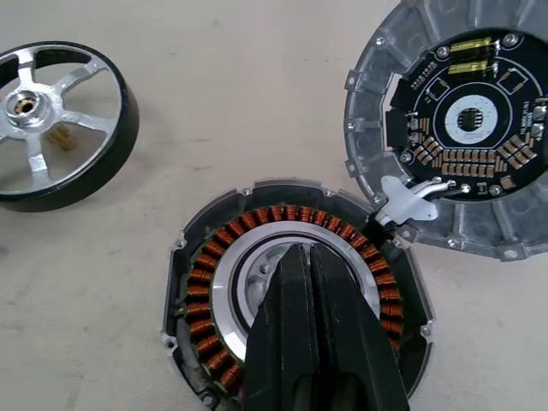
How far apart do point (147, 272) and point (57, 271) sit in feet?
0.114

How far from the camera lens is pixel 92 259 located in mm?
138

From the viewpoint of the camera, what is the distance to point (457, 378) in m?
0.127

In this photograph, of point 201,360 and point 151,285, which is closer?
point 201,360

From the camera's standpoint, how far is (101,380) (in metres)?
0.112

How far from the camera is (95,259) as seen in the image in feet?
0.454

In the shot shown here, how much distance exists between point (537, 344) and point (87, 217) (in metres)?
0.199

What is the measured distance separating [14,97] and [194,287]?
119 mm

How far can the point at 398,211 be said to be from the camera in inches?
4.98

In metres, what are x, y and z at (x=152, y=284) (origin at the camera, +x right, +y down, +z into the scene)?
(-0.046, 0.032, 0.134)

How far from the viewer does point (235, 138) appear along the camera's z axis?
188 millimetres

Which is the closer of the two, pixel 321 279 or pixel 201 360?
pixel 321 279

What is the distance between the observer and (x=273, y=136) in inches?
7.61

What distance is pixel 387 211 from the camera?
0.425ft

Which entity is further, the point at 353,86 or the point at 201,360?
the point at 353,86

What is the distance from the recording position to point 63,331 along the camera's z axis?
0.120 m

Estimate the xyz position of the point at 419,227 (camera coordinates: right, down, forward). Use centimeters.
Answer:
(5.5, 0.9, 12.4)

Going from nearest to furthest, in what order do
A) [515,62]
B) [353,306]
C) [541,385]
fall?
[353,306]
[515,62]
[541,385]

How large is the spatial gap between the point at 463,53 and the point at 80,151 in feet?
0.575

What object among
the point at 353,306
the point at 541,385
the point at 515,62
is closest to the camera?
the point at 353,306

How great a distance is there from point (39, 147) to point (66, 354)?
0.279 ft

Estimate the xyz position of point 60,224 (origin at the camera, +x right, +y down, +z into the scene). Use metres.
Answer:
(-0.091, 0.009, 0.146)

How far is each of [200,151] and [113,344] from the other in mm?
101
